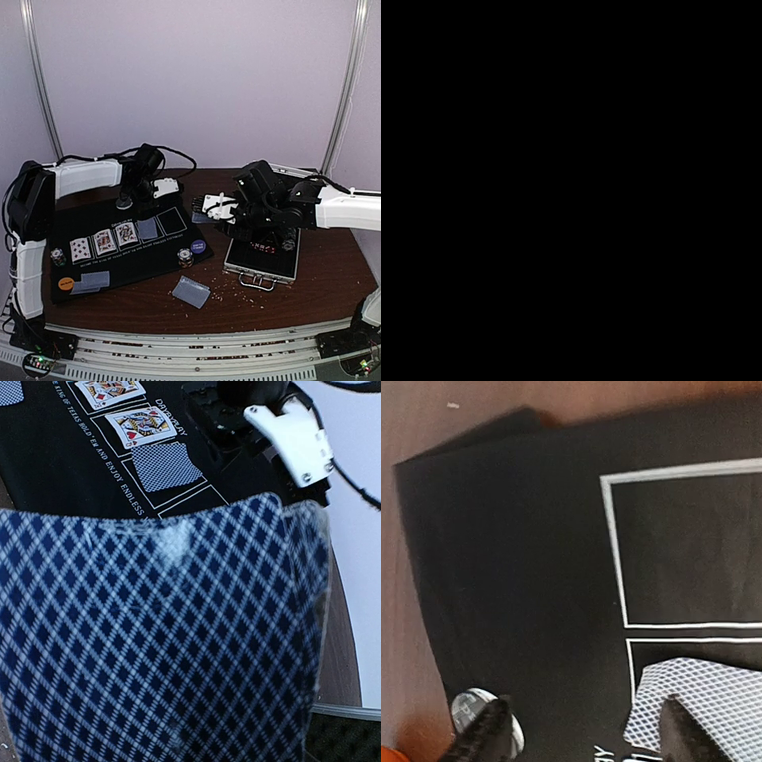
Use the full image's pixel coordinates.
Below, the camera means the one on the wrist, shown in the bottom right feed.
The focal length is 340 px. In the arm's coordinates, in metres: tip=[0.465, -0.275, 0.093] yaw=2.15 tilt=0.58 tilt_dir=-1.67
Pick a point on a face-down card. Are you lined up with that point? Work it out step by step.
Face-down card: at (735, 708)
Going straight down, the gripper lands at: (653, 639)
Error right in the picture ≈ 0.044 m
Error up in the picture ≈ -0.032 m
Picture right, in the arm's axes = (cos(yaw), sin(yaw)) = (cos(2.15), sin(2.15)) = (-0.547, 0.837)
Picture up, in the arm's axes = (-sin(yaw), cos(yaw)) = (-0.837, -0.547)
Move = error right · picture right + error up · picture up = 0.044 · (-0.547, 0.837) + (-0.032) · (-0.837, -0.547) = (0.003, 0.054) m
New position = tip + move = (0.465, -0.275) + (0.003, 0.054) = (0.468, -0.221) m
Distance to move = √(0.003² + 0.054²) = 0.054 m
Lined up (within 0.02 m)? 0.054 ≥ 0.02, so no
